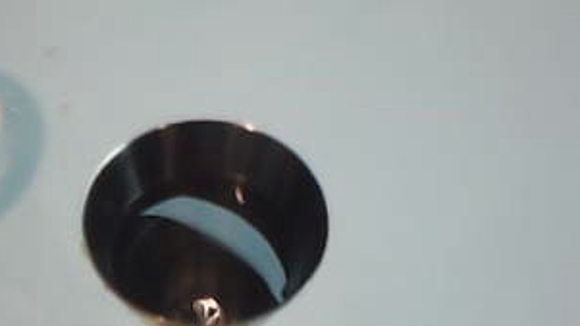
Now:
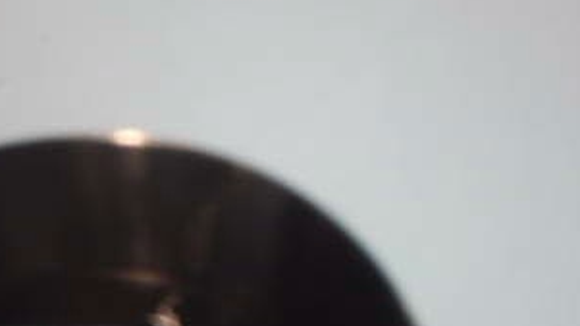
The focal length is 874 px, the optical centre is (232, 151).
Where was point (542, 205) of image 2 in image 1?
[421, 153]
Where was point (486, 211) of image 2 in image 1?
[386, 155]
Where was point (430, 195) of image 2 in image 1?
[350, 144]
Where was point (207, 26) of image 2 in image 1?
[201, 19]
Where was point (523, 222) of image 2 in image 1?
[408, 163]
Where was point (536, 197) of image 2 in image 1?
[418, 148]
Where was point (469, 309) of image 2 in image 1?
[370, 215]
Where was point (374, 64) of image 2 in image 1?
[318, 54]
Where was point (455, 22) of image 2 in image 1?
[374, 27]
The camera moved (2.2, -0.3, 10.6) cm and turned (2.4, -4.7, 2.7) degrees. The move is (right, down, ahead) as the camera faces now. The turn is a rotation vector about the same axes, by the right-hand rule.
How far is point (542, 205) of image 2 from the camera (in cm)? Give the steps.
Same point in image 1: (421, 153)
Lens distortion: small
With the camera's turn undone = (421, 153) rotated by (-2.4, 4.7, -2.7) degrees = (498, 179)
Shift in x = 498 − 542 = -44 px
Pixels from centre = 498 − 232 = 266 px
Depth = (focal length × move right − pixels from centre × move ahead) / shift = (874 × 2.2 − 266 × 10.6) / (-44) = (1922.8 − 2819.6) / (-44) = -896.8 / (-44) = 20.4 cm
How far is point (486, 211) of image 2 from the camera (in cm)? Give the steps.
Same point in image 1: (386, 155)
Lens distortion: small
With the camera's turn undone = (386, 155) rotated by (-2.4, 4.7, -2.7) degrees = (462, 183)
Shift in y = 183 − 211 = -28 px
Pixels from centre = 183 − 151 = 32 px
Depth = (focal length × move down − pixels from centre × move ahead) / shift = (874 × (-0.3) − 32 × 10.6) / (-28) = (-262.2 − 339.2) / (-28) = -601.4 / (-28) = 21.5 cm
